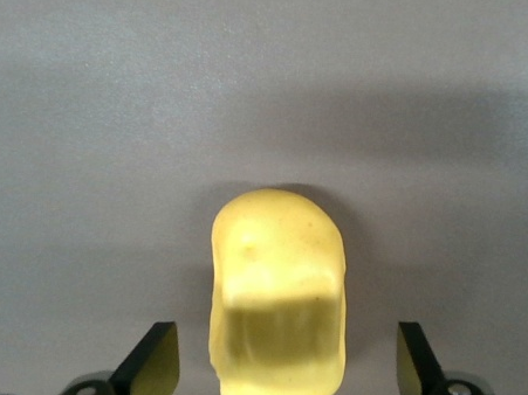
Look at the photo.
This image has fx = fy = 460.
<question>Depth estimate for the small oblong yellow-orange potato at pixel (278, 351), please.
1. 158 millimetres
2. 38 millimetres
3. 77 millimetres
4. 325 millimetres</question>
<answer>1. 158 millimetres</answer>
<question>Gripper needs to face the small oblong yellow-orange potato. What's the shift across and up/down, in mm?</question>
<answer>3 millimetres to the left / 5 millimetres up</answer>
